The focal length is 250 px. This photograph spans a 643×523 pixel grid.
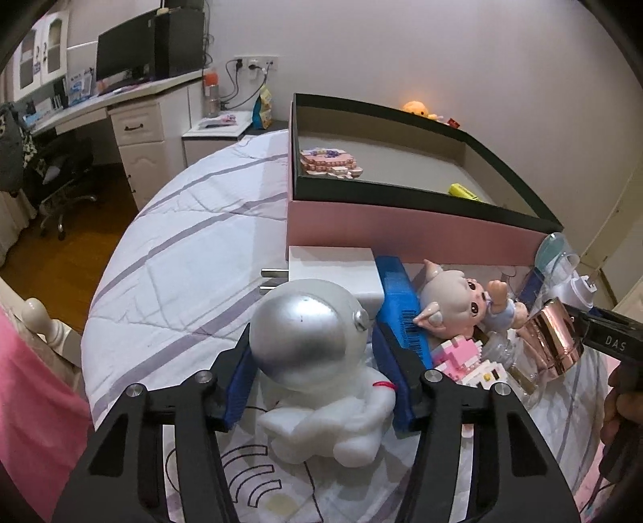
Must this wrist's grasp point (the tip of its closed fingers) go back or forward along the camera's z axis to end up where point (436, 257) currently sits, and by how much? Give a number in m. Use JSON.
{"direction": "forward", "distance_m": 0.039}

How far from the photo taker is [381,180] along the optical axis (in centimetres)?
23.8

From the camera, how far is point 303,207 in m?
0.13

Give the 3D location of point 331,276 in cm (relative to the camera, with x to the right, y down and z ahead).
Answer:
(0.9, 0.6, 12.8)

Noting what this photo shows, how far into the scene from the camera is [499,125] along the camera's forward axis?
3.400 ft

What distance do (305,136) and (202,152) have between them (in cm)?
96.8

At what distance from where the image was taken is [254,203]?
18.9cm

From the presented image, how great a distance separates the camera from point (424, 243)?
0.16m

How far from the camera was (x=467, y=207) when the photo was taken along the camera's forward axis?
0.14 meters

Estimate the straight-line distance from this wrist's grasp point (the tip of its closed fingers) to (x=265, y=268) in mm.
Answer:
48

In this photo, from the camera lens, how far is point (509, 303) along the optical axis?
0.381 ft

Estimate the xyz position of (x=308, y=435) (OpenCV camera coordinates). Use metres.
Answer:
(-0.002, 0.053, 0.063)

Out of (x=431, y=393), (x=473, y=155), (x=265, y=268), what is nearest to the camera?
(x=431, y=393)

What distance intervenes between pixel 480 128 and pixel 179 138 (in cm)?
167.2

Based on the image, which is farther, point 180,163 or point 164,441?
point 180,163

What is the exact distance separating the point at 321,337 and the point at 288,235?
0.08 metres

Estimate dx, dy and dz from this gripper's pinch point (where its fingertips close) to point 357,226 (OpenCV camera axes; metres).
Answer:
(0.025, -0.057, 0.011)

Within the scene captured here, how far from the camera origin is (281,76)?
103.3 cm

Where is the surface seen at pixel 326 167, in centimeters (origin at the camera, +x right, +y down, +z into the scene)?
(0.9, -7.8, 18.9)

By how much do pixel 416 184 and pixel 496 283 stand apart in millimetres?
169

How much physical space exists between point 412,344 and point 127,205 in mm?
1694

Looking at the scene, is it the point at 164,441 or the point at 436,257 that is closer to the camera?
the point at 164,441

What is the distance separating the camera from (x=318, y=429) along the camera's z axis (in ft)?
0.20

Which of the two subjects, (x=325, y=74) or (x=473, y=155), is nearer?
(x=473, y=155)

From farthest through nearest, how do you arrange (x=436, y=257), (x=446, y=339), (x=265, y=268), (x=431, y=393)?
(x=436, y=257)
(x=265, y=268)
(x=446, y=339)
(x=431, y=393)

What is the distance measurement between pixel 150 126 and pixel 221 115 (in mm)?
441

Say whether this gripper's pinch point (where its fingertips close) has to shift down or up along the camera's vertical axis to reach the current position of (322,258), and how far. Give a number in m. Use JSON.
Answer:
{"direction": "up", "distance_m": 0.038}
